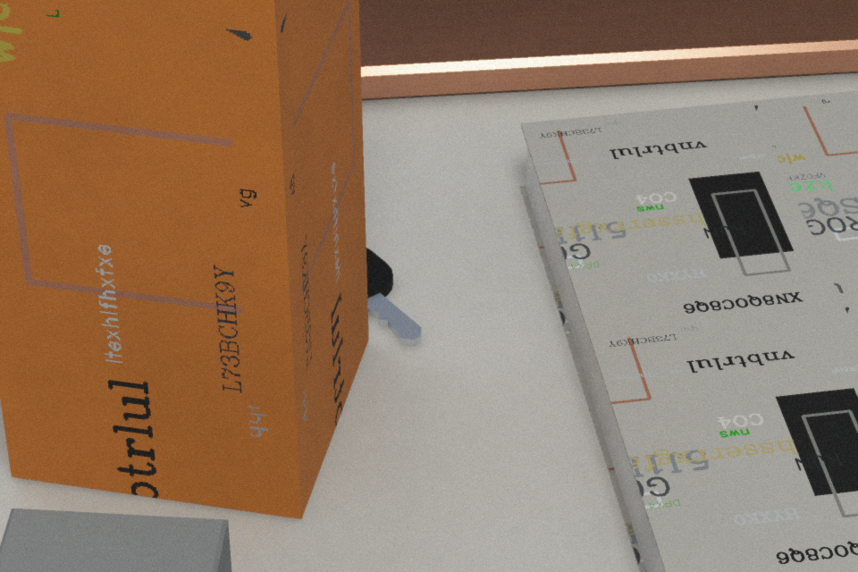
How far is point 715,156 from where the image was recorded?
0.734 meters

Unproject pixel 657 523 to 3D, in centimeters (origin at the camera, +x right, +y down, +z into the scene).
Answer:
(5.3, 5.5, 61.9)

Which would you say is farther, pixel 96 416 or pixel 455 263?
pixel 455 263

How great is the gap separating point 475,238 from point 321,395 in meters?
0.103

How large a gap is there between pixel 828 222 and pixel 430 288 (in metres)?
0.109

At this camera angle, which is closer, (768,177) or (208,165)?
(208,165)

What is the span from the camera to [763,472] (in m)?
0.632

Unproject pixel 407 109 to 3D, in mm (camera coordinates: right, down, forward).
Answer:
(-6, -53, 794)

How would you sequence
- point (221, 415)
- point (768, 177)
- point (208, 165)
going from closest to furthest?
point (208, 165), point (221, 415), point (768, 177)

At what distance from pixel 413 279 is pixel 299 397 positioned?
0.103 m

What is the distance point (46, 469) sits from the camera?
0.662 m

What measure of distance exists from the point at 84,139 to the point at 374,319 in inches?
5.59

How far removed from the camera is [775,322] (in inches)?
26.64

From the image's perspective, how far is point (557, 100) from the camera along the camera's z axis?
79.7cm

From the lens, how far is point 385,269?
2.387 ft

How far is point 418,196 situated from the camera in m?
0.759

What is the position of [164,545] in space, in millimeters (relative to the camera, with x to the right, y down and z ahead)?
(-57, 56, 578)

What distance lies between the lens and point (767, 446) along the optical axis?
2.098 ft

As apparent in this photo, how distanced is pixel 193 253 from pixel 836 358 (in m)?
0.168

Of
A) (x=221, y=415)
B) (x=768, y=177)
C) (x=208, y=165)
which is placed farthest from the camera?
(x=768, y=177)

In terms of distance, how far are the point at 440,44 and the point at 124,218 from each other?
214 millimetres

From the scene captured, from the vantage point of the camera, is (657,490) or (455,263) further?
(455,263)

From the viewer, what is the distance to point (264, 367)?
2.051 feet
